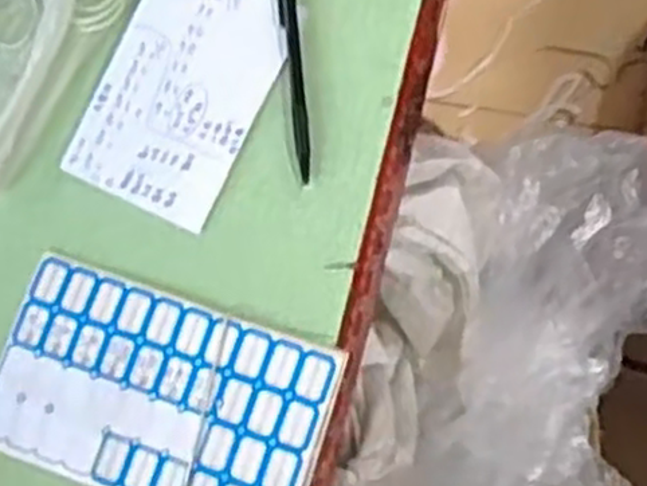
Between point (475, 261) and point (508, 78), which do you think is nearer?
point (475, 261)

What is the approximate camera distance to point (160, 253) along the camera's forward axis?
1.915 ft

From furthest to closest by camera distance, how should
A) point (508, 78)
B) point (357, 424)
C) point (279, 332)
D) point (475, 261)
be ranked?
point (508, 78)
point (475, 261)
point (357, 424)
point (279, 332)

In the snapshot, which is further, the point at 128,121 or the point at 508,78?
the point at 508,78

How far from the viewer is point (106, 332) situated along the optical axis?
22.74 inches

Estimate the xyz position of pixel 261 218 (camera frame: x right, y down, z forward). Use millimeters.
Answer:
(-38, -15, 575)

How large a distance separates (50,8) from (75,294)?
184 millimetres

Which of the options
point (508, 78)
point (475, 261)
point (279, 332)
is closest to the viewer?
point (279, 332)

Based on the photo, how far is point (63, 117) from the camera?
23.72 inches

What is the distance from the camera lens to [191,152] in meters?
0.592

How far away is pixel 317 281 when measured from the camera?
563 millimetres

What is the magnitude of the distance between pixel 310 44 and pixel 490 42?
0.771 meters

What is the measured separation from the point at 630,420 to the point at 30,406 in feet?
2.578

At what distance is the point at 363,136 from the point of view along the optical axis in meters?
0.573

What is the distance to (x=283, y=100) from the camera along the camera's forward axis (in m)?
0.582

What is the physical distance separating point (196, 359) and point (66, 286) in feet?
0.312

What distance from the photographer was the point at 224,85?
0.593 metres

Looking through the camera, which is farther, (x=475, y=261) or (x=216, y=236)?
(x=475, y=261)

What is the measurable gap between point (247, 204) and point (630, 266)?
13.27 inches

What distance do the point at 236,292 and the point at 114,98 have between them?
14.7 centimetres

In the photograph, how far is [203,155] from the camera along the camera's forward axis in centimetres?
59.0

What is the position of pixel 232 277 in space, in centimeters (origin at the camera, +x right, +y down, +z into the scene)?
(-5.4, 2.1, 57.4)

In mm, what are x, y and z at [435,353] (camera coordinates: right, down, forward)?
(88, 87, 753)
